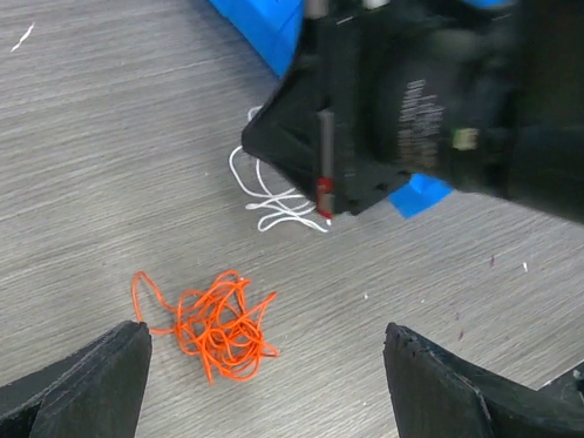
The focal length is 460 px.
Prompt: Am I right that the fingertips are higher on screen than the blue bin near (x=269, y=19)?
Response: no

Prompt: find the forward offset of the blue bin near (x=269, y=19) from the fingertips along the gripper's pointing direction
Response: 0.235 metres

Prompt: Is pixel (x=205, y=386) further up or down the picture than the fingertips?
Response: down

